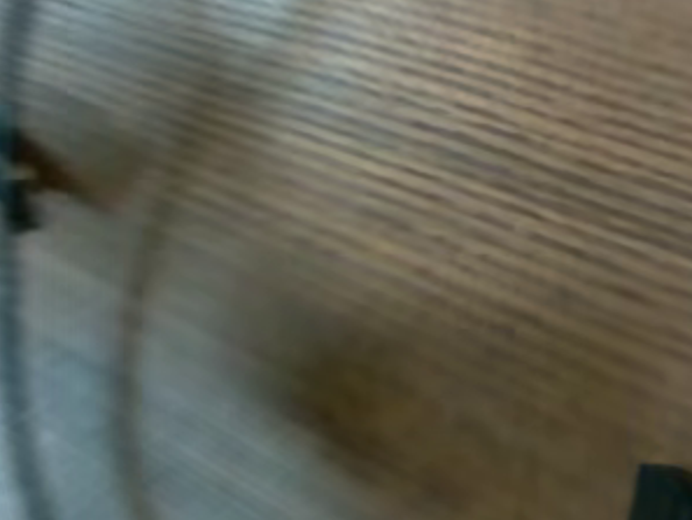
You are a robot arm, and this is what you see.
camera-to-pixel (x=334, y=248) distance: 12 centimeters
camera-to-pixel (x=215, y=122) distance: 13 centimeters
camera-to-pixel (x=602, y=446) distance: 11 centimeters
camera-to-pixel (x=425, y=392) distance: 12 centimeters
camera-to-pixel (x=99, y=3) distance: 14 centimeters
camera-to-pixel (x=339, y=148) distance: 12 centimeters
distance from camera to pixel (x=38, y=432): 14 centimeters
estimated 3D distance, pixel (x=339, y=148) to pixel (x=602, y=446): 6 centimeters
